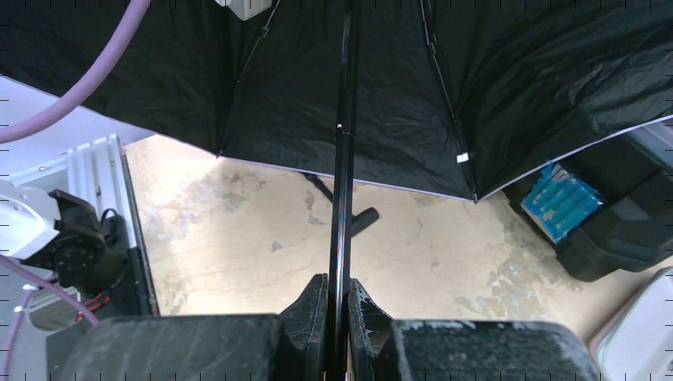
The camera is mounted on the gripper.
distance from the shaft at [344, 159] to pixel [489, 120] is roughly 16.2 in
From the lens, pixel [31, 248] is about 14.4 in away.
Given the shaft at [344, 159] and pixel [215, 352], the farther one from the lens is the shaft at [344, 159].
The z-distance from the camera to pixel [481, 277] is 18.8 in.
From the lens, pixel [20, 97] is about 20.9 in away.
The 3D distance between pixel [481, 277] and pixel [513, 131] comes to 8.0 in.
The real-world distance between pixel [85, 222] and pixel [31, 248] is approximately 2.3 in.
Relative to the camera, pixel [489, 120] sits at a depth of 18.5 in.
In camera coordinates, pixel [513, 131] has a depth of 17.6 in.
